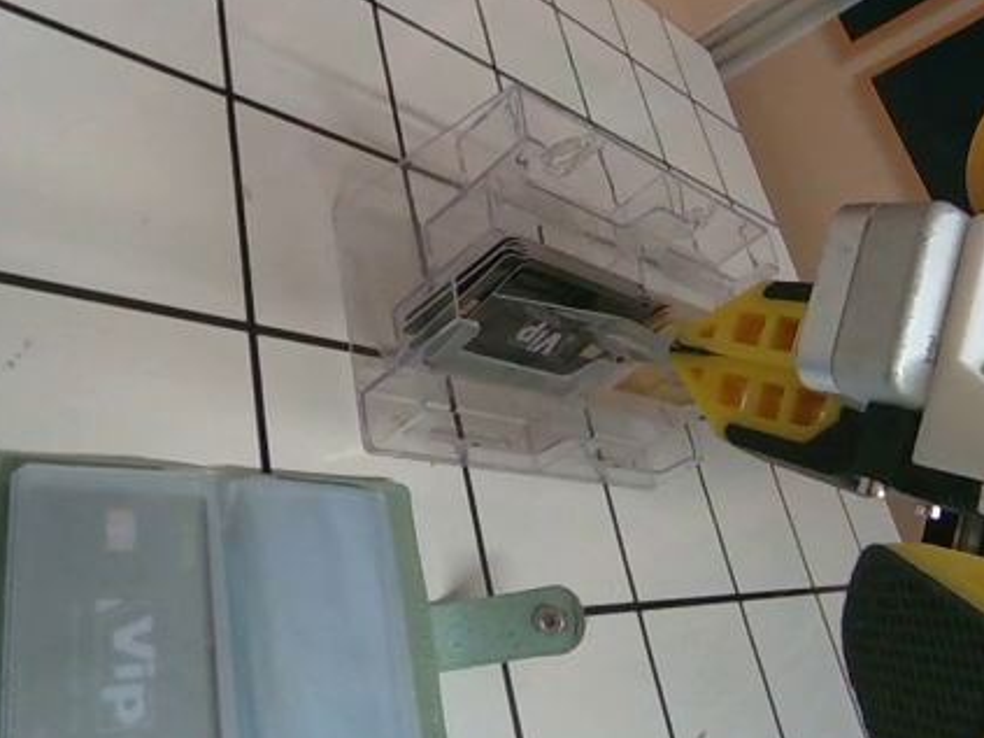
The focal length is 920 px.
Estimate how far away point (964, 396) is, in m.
0.170
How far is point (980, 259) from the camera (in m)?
0.175
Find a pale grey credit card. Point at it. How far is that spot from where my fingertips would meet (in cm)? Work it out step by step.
Where the fingertips would meet: at (402, 585), depth ≈ 9.4 cm
Pale grey credit card: at (110, 697), depth ≈ 22.1 cm
Forward = object depth - fingertip depth = 22.1 - 9.4 = 12.7 cm
Right of the fingertips ≈ -6.9 cm
Down from the fingertips ≈ 7.4 cm
Total distance = sqrt(forward^2 + right^2 + down^2) = sqrt(12.7^2 + (-6.9)^2 + 7.4^2) = 16.2 cm
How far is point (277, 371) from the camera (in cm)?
31.7
